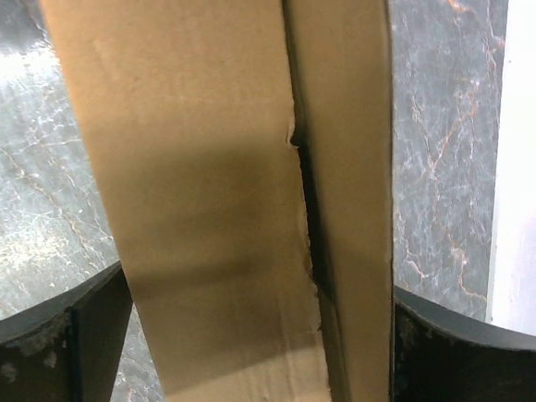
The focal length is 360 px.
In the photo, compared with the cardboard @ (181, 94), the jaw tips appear lower.
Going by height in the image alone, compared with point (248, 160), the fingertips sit lower.
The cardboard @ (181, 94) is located 7.7 cm from the end effector's fingertips.
